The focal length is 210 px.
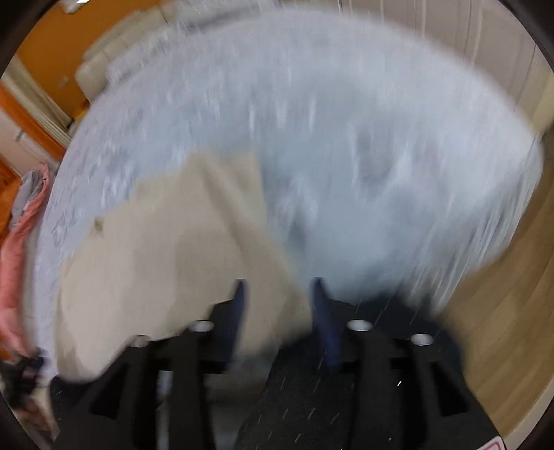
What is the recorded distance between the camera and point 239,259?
221 mm

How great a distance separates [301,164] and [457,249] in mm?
221

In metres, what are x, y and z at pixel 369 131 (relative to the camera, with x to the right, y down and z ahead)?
(0.130, -0.143, 0.260)

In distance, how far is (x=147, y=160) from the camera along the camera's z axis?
353 mm

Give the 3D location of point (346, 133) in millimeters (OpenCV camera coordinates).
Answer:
(95, -138, 265)

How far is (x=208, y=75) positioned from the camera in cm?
44.7

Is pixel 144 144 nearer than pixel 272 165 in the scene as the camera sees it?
No

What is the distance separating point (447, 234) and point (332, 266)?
14.6 cm

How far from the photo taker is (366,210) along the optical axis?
219mm

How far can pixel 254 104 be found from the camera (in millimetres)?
333

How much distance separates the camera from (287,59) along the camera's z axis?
1.286 feet

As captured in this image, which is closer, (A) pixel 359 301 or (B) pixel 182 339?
(B) pixel 182 339

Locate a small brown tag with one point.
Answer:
[99,225]

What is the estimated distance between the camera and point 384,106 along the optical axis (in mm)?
274

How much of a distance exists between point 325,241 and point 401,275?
88 mm

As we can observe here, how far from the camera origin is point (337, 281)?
0.660ft

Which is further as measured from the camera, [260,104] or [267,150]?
[260,104]

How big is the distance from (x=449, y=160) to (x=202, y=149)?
14.94 inches
